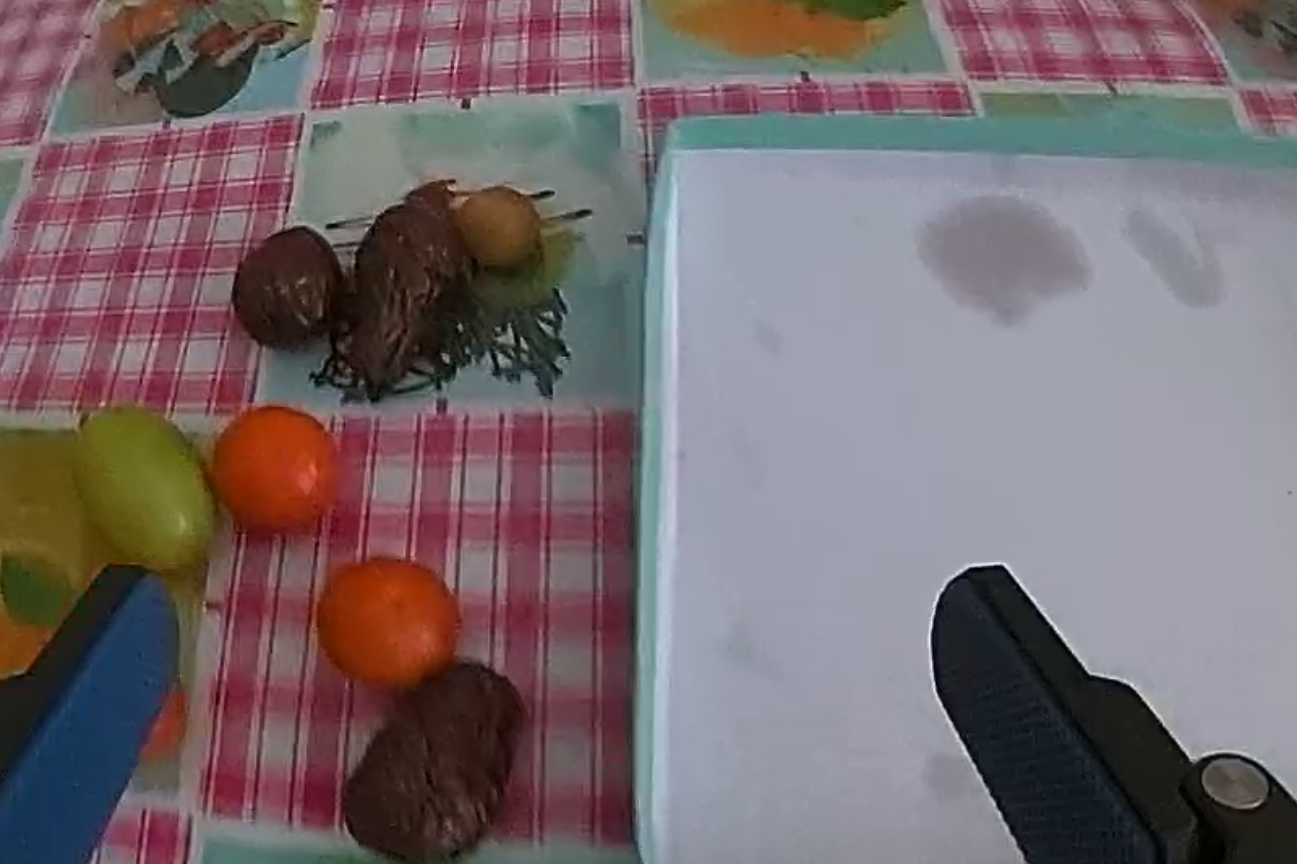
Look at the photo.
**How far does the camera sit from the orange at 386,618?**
around 23.7 cm

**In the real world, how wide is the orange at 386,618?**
around 3.6 cm

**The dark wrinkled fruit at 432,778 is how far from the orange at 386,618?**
around 4.3 cm

